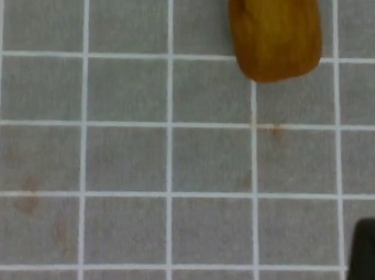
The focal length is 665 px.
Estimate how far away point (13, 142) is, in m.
0.380
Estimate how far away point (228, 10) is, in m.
0.409
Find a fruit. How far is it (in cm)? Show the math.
Pixel: (274, 21)
Opposite edges: (230, 26), (320, 13)
Apparent span = sqrt((320 - 230)^2 + (26 - 13)^2) = 91 px
Physical span: about 5.0 cm
Depth = focal length * physical span / apparent span = 665 * 5.0 / 91 = 36.5 cm
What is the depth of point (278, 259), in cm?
39.1
